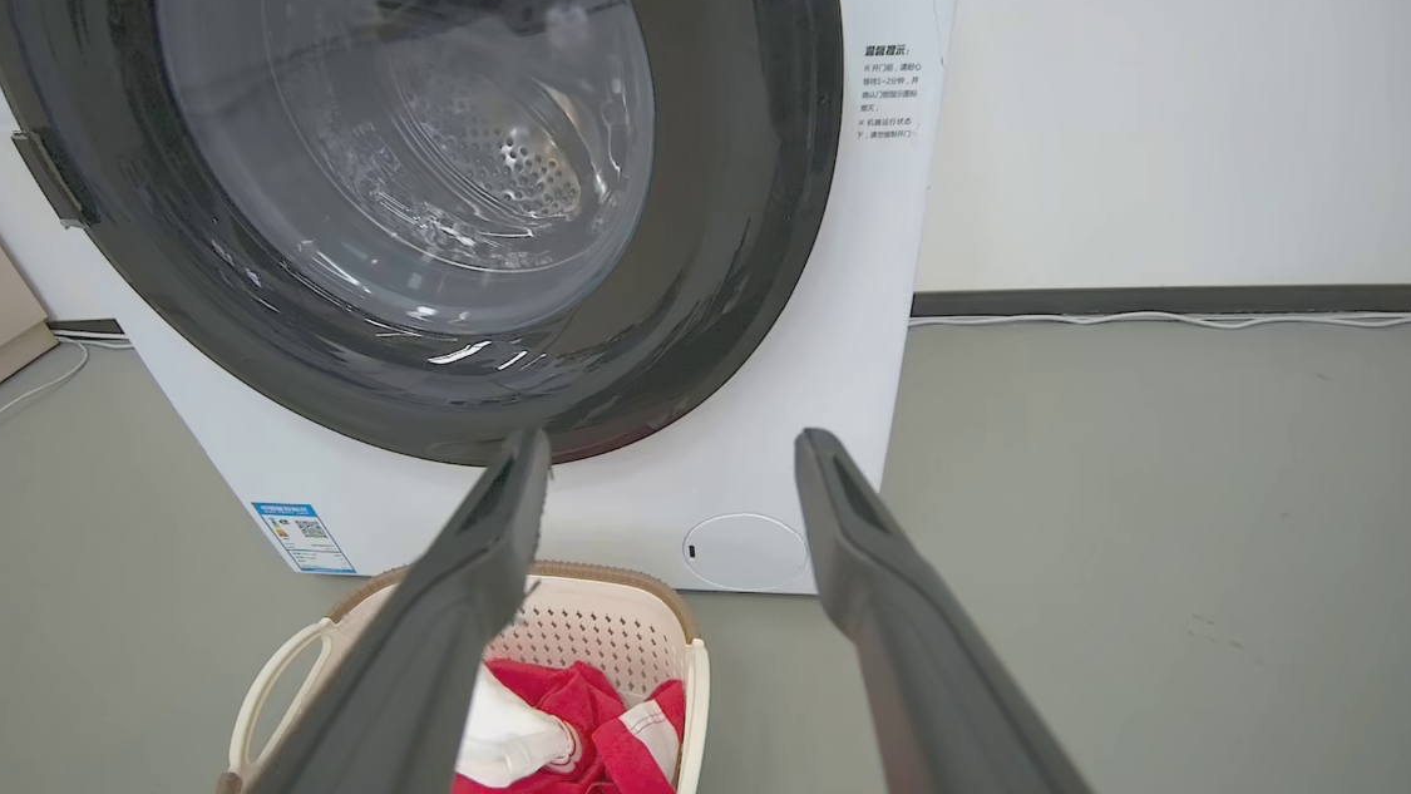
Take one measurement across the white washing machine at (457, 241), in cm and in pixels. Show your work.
Actual size ≈ 56.5 cm
Edge pixels: (94, 241), (918, 241)
Apparent size = 918 - 94 = 824 px
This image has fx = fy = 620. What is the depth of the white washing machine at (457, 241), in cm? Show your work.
Distance = focal length × actual size / apparent size = 620 × 56.5 / 824 = 42.5 cm
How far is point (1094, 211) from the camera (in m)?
0.90
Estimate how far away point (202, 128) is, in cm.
40.8
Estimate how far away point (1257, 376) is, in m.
0.85
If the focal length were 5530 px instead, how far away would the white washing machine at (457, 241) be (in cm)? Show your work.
Distance = focal length × actual size / apparent size = 5530 × 56.5 / 824 = 379.2 cm
